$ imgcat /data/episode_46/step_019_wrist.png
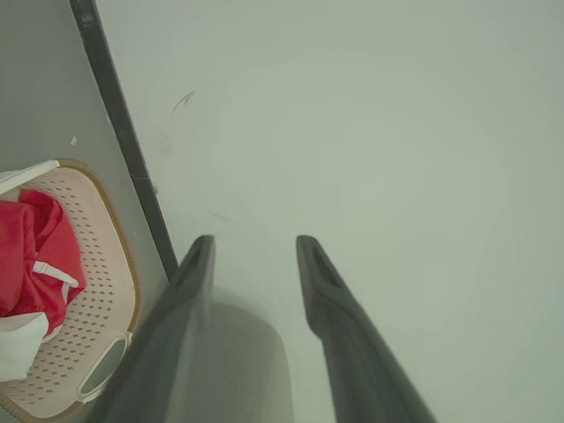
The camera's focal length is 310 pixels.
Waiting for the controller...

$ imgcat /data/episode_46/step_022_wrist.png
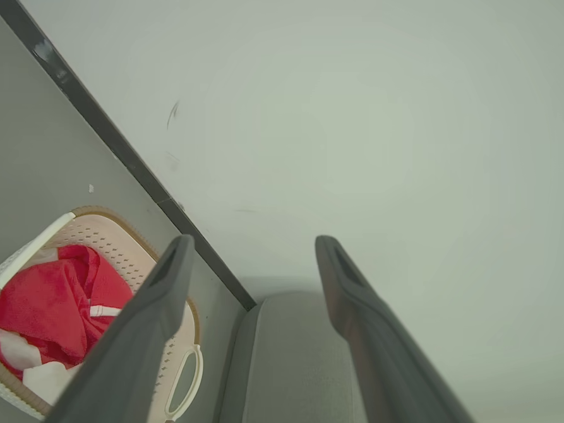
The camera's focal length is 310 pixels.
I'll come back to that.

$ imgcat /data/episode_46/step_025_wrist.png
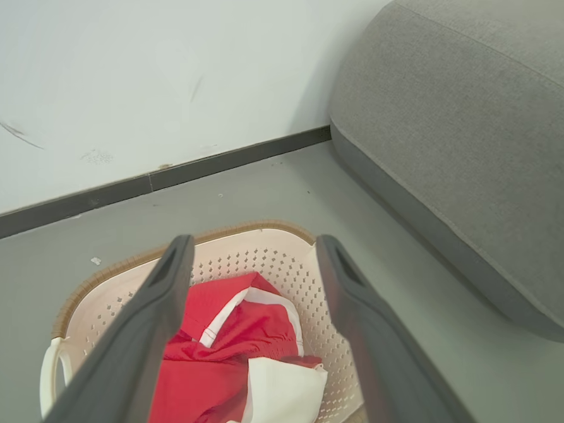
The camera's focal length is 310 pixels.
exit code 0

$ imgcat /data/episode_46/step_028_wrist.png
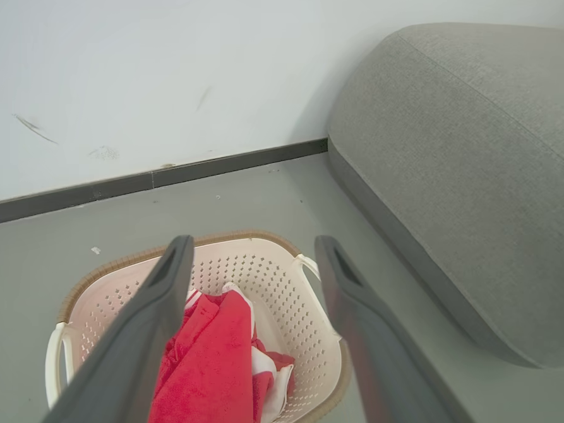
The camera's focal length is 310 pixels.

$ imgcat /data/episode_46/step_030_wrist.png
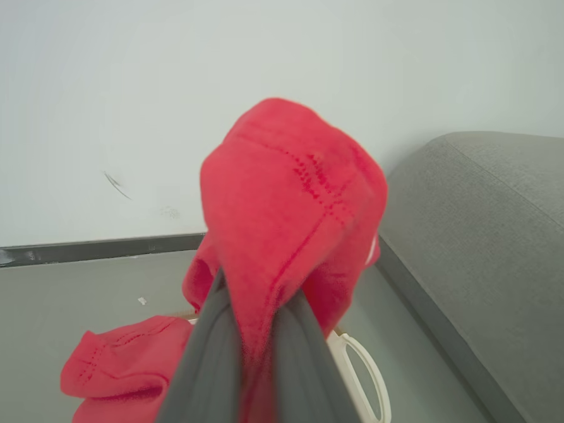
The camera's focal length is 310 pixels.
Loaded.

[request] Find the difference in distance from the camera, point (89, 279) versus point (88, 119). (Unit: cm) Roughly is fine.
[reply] 13 cm.
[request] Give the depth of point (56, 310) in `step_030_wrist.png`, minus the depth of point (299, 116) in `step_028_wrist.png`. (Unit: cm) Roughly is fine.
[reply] -18 cm.
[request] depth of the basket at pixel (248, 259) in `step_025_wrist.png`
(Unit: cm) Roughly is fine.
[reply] 41 cm.
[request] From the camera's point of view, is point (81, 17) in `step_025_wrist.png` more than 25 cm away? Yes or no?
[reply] Yes.
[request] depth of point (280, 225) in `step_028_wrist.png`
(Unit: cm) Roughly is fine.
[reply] 63 cm.
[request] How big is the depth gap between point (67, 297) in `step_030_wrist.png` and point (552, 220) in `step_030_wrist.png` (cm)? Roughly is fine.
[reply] 8 cm.
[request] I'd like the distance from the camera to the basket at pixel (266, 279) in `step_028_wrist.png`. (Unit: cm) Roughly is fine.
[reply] 47 cm.
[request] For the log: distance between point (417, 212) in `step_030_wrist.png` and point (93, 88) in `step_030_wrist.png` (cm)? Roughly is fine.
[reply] 56 cm.
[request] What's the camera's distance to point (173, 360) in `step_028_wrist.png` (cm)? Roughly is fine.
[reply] 34 cm.
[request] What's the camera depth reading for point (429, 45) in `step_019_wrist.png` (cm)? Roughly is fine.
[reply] 46 cm.
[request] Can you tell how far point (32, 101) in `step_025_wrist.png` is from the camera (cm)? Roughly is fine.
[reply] 36 cm.
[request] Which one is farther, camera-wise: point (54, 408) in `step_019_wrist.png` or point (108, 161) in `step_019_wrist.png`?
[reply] Point (108, 161) in `step_019_wrist.png`.
